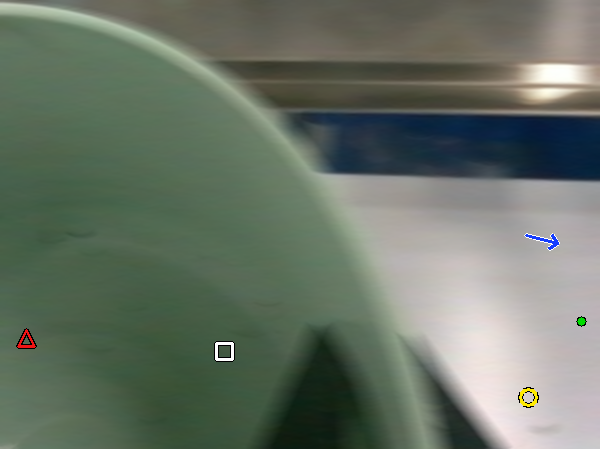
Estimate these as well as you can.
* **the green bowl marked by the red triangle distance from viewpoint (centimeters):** 12.0
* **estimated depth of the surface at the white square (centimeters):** 11.2
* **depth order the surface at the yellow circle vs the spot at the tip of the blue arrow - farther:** spot at the tip of the blue arrow
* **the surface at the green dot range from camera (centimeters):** 38.8
